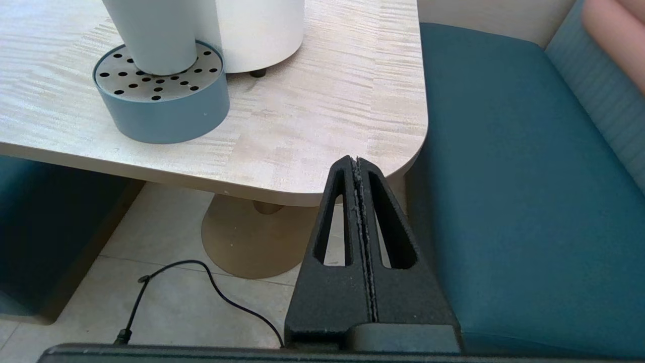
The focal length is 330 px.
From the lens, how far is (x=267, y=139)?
322mm

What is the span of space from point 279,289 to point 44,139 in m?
0.733

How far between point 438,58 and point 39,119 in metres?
1.032

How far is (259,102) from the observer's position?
1.178ft

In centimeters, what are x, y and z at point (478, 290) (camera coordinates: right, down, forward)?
(26.3, 18.1, 54.7)

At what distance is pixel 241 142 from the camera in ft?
1.040

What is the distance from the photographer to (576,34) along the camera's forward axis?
1.063 m

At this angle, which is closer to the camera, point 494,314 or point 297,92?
point 297,92

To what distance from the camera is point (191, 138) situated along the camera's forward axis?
316mm

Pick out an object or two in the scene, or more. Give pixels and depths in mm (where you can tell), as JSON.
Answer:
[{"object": "black cable", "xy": [211, 278]}, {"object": "cup", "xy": [151, 35], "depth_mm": 277}]

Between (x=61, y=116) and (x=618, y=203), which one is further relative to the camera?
(x=618, y=203)

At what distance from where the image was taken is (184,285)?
0.931m

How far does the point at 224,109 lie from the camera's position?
1.093ft

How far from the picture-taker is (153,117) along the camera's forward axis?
0.287m

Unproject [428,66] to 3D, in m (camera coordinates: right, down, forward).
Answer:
(0.329, -0.364, 1.011)

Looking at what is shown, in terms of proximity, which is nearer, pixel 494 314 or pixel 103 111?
pixel 103 111

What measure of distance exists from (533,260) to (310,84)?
515 millimetres

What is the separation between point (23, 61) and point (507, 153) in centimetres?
88.1
